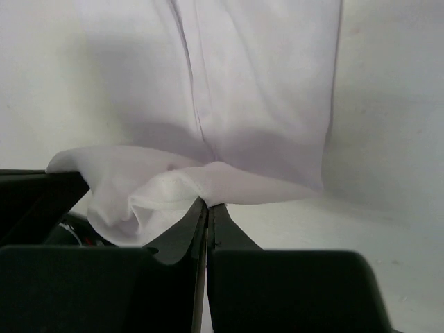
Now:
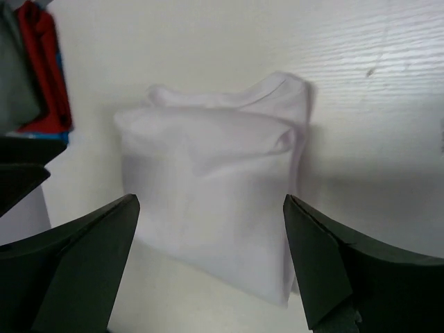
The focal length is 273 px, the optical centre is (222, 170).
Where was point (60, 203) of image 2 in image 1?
out of view
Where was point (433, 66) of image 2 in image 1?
out of view
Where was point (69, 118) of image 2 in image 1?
out of view
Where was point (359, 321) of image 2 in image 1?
on the gripper
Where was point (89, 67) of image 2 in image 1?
out of view
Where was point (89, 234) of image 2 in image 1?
on the gripper
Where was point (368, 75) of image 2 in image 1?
out of view
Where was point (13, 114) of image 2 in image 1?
out of view
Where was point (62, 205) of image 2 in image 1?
out of view
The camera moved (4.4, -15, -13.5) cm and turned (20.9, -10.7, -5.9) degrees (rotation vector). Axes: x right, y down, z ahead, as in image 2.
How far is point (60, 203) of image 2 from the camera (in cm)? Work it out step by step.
In image 1: out of view, so can't triangulate
Estimated depth: about 65.5 cm
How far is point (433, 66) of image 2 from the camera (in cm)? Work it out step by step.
In image 1: out of view, so can't triangulate
Estimated depth: about 17.8 cm
